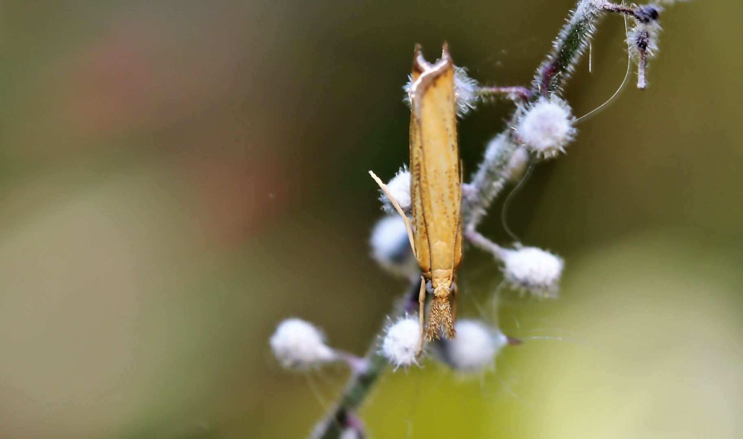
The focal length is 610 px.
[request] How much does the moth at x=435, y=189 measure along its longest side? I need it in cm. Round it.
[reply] 1 cm
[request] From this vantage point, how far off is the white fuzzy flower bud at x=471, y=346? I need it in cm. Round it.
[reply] 3 cm
